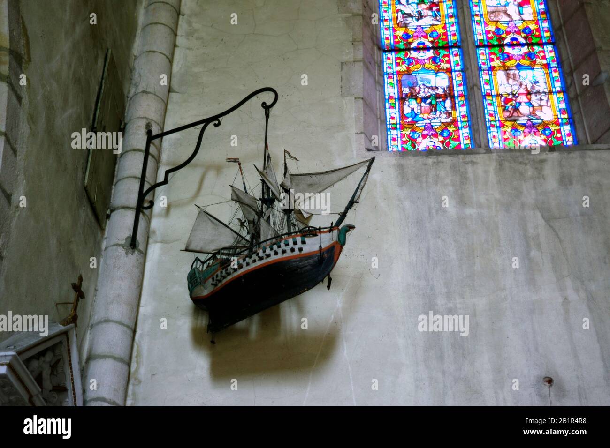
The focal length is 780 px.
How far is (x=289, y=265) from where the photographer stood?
448 cm

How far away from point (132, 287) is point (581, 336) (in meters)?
2.92

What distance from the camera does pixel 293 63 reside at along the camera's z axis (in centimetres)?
630

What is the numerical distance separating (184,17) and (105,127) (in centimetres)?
171

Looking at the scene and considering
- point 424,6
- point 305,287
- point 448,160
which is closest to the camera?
point 305,287

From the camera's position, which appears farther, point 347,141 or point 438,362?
point 347,141

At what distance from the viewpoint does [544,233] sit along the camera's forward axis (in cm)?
537

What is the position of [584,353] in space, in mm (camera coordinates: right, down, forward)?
(1757, 816, 4898)

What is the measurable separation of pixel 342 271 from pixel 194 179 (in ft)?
4.38

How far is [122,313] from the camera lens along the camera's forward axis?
5000mm

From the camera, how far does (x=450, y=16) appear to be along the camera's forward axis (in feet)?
22.3

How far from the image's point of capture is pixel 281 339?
5.04m

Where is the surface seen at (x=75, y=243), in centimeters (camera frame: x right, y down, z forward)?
(-141, 12, 477)

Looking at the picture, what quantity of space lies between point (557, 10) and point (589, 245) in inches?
96.9

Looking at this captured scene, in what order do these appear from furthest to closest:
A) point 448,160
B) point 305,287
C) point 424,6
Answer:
1. point 424,6
2. point 448,160
3. point 305,287

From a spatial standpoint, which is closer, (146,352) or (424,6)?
(146,352)

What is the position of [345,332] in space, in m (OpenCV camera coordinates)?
(0.26, 0.70, 5.04)

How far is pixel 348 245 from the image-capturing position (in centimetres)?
538

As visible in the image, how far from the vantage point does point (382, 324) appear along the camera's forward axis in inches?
199

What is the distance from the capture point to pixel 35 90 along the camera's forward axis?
4207 millimetres

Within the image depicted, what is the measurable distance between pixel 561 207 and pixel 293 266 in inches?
84.3

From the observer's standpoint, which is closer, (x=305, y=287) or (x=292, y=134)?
(x=305, y=287)
